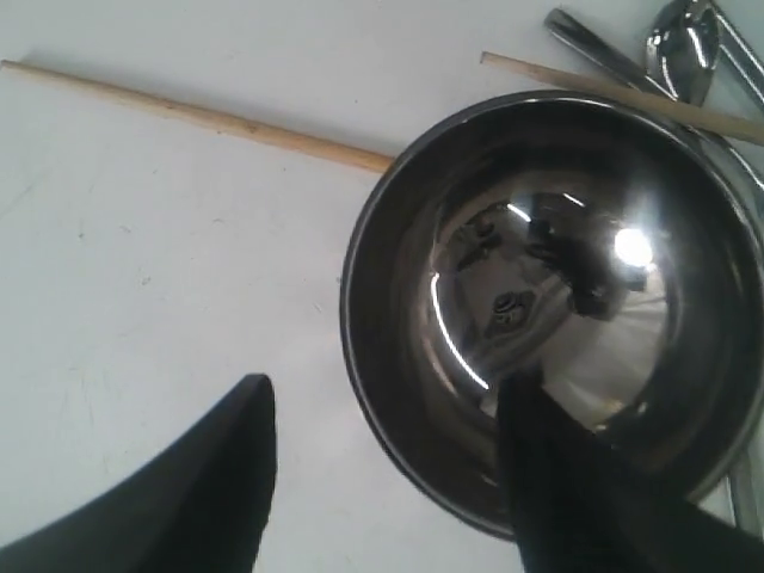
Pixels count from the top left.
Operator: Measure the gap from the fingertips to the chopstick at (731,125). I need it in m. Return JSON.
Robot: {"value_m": 0.192}
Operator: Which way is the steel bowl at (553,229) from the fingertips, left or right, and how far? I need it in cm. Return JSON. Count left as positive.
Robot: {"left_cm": -5.2}
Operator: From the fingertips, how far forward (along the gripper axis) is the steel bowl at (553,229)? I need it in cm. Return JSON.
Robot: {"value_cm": 7.5}
